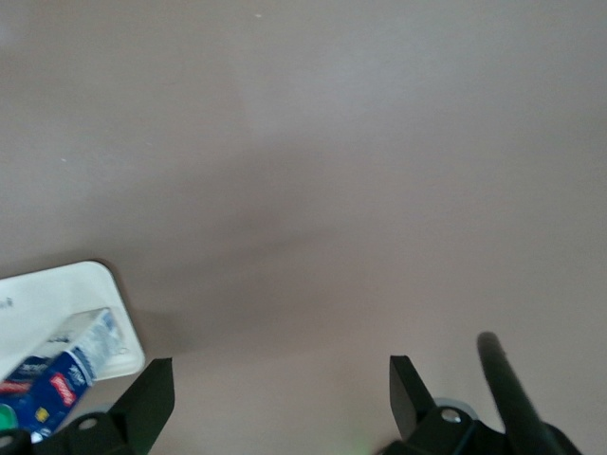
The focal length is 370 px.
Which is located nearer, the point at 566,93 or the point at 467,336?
the point at 566,93

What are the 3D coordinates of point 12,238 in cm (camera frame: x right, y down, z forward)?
(-48.0, 1.5, 59.6)

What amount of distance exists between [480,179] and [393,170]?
0.134 meters

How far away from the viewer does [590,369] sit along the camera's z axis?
65.3 cm

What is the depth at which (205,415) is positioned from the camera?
0.698 metres

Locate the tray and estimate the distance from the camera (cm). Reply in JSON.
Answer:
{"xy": [53, 295], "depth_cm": 61.8}

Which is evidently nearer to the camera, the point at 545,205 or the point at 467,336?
the point at 545,205

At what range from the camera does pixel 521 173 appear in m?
0.551

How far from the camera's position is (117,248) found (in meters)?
0.598

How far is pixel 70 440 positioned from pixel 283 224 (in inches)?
19.22

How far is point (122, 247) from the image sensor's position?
598 millimetres

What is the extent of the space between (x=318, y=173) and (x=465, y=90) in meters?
0.239

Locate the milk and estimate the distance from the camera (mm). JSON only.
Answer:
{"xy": [53, 384], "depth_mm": 468}

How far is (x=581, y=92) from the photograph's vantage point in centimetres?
51.5

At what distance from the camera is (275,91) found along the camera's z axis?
522mm

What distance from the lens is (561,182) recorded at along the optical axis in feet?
1.816

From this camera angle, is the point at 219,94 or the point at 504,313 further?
the point at 504,313

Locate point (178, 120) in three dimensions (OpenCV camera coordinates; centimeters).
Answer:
(-18.6, -15.9, 53.6)

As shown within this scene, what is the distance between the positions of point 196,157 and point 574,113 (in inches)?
21.84
